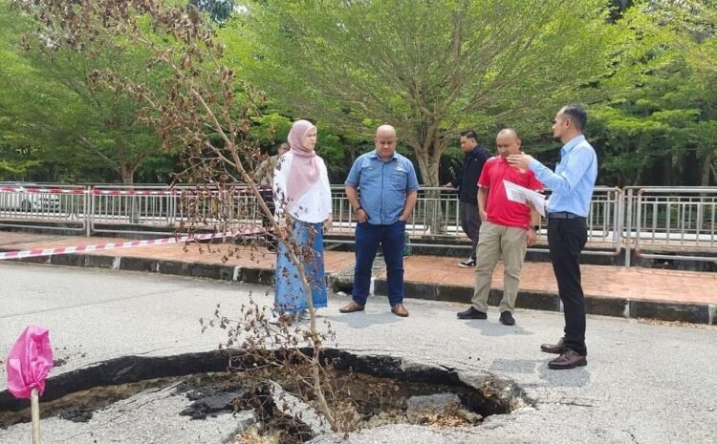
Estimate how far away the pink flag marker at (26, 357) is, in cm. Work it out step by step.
Edges: (42, 327), (16, 398)
Actual size across the line of sight ≈ 29.3 cm
Size in the image = √((42 - 16)² + (398 - 327)²) = 76 px
Focal length ≈ 600 px
Distance from the camera = focal length · actual size / size in the image = 600 · 29.3 / 76 = 231.3 cm
